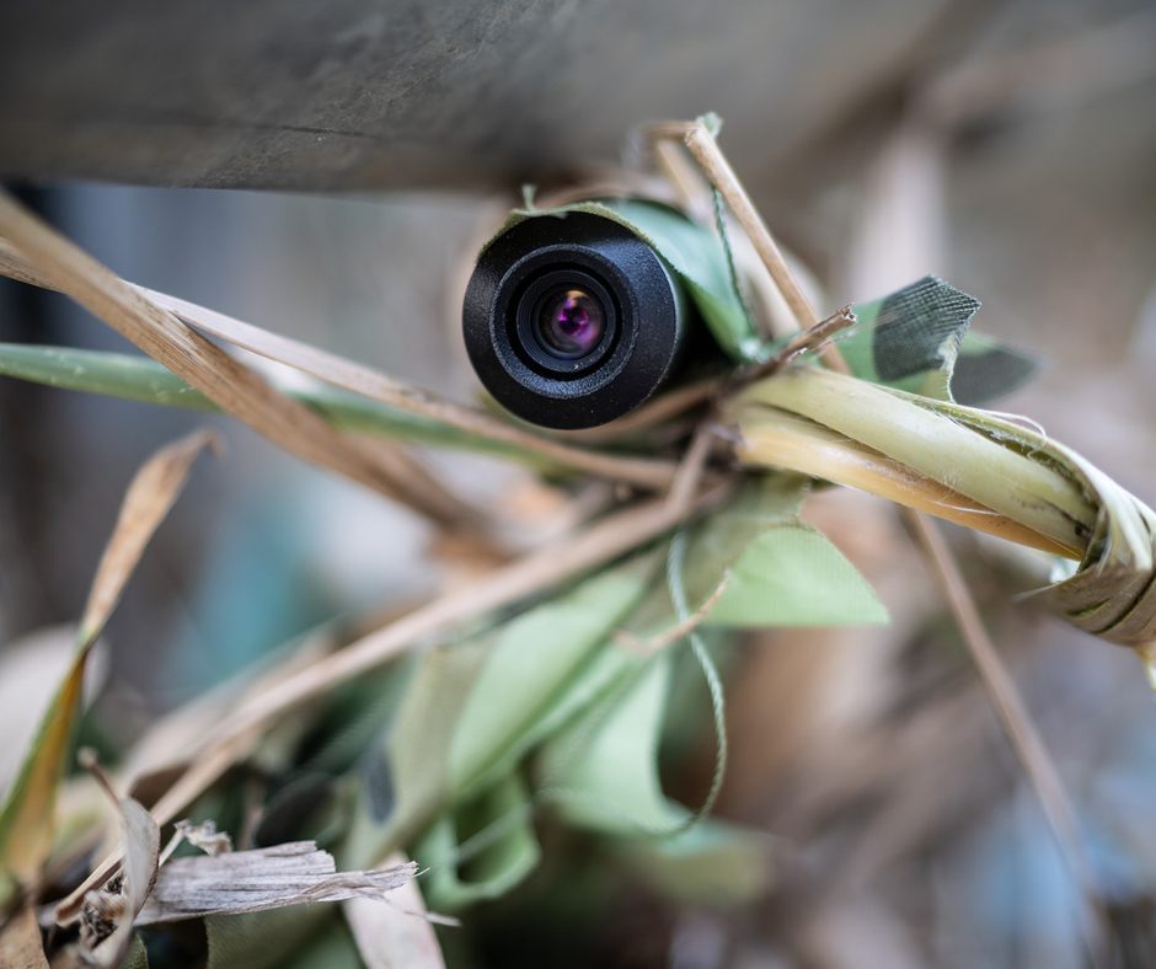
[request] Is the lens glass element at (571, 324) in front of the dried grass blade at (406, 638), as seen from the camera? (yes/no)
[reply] Yes.
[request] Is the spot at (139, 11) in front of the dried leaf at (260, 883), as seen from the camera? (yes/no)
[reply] Yes.
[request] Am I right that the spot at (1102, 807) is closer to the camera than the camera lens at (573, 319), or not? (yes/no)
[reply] No.
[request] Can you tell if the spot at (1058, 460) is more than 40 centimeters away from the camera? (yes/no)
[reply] No.
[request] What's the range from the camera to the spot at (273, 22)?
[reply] 16.9 centimeters or so.
